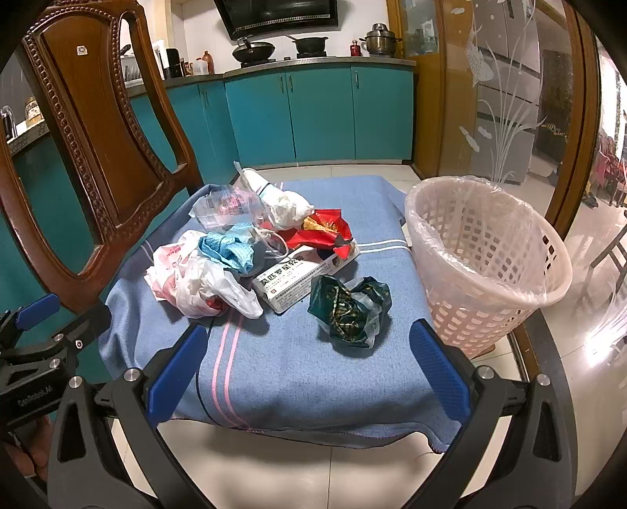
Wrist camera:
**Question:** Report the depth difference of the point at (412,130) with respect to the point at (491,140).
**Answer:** roughly 78.4 cm

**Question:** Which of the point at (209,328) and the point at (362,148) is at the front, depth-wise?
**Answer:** the point at (209,328)

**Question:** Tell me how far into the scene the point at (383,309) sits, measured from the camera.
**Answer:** roughly 19.7 cm

